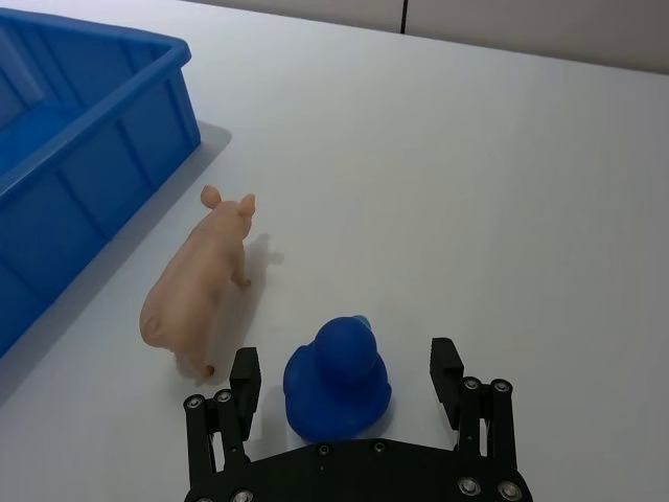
Prompt: Along the viewing direction, how far away is the spot at (261, 393)?
Response: 19.1 cm.

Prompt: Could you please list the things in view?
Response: A toy pig, a blue duck, a blue bin and a black gripper.

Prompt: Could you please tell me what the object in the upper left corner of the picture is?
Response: It is a blue plastic bin.

Prompt: Tell me the distance between the spot at (28, 404) and the blue duck at (337, 386).
Response: 14.7 cm.

Prompt: Please estimate how far the spot at (109, 253) lies from the spot at (498, 132).
Response: 28.4 cm.

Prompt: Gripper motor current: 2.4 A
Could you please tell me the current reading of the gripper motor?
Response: 2.4 A

Prompt: Tell me: the blue duck at (337, 386) or the spot at (28, 404), which is nearer the camera?
Response: The blue duck at (337, 386).

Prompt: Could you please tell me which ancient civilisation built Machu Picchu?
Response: Machu Picchu was built by the Inca civilisation.

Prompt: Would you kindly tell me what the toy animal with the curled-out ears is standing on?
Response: The toy pig is standing on a white surface.

